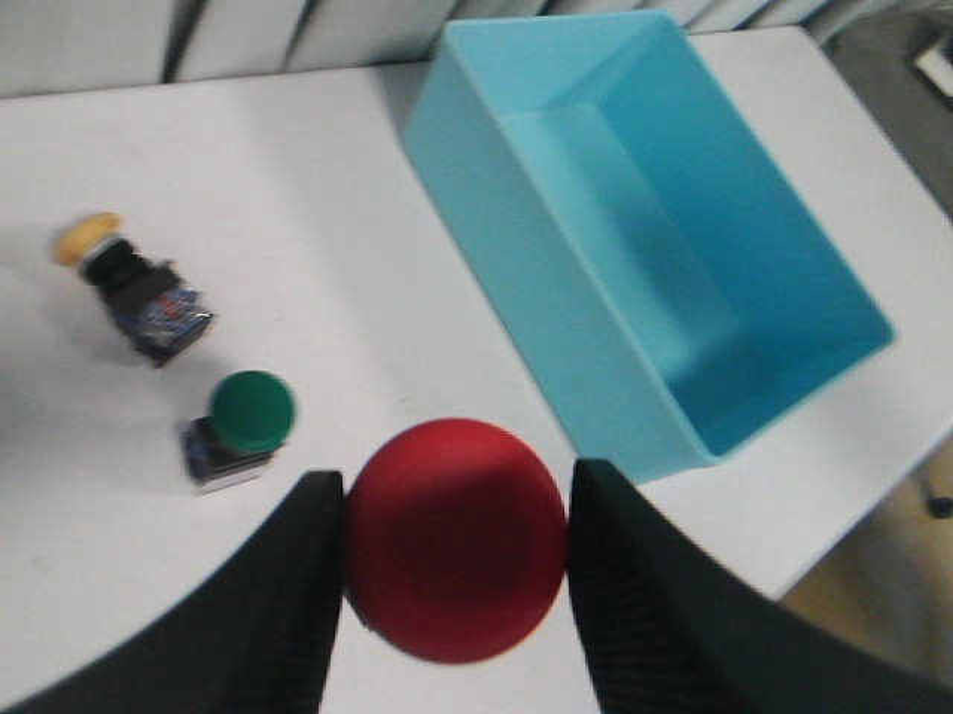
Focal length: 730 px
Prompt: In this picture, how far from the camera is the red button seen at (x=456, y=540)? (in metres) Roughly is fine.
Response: 0.11 metres

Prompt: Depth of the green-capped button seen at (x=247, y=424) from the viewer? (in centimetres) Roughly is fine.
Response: 32 centimetres

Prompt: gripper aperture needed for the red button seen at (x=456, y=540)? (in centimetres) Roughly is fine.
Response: 3 centimetres

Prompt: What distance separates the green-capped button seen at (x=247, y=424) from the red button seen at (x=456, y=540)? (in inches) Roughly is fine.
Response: 9 inches

